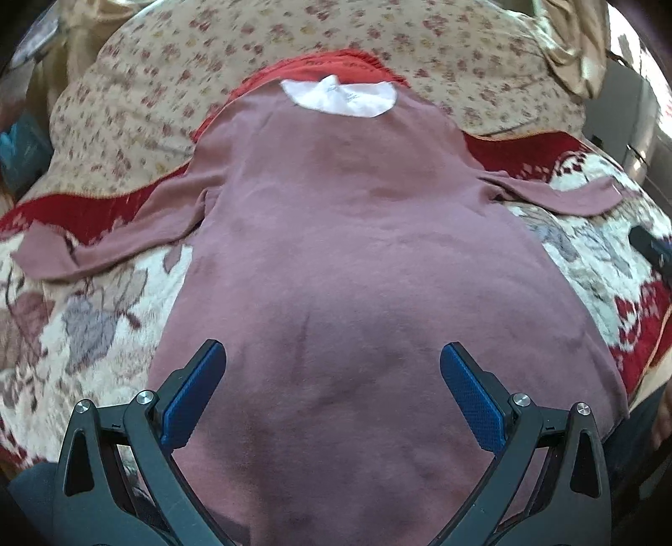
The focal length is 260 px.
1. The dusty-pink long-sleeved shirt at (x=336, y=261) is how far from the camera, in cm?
20.2 cm
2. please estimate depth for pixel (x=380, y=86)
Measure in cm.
31.3 cm
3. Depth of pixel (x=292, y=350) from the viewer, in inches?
5.8 in
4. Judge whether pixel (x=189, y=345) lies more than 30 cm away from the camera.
Nope
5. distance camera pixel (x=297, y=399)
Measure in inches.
5.1 in
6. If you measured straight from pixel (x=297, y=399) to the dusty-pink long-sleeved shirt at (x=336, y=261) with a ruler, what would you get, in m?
0.109 m
